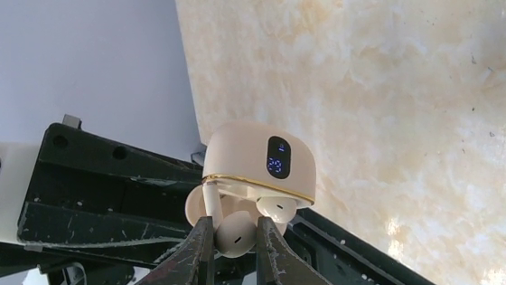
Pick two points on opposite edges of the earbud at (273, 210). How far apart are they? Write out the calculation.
True span ≈ 1.6 cm
Endpoints: (258, 210), (296, 210)
Span in the image = 296 - 258 = 38 px
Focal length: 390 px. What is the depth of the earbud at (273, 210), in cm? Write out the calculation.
Depth = focal length * true span / span in the image = 390 * 1.6 / 38 = 16.4 cm
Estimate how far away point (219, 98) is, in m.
0.595
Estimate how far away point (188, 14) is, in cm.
60.8
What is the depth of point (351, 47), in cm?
32.1
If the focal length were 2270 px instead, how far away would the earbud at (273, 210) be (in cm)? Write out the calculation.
Depth = focal length * true span / span in the image = 2270 * 1.6 / 38 = 95.6 cm
